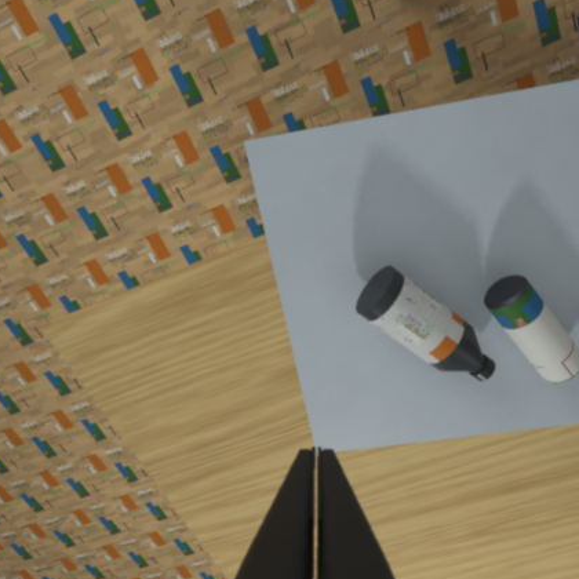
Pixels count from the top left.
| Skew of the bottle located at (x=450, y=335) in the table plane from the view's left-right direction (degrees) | 36 degrees |
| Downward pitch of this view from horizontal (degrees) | 64 degrees |
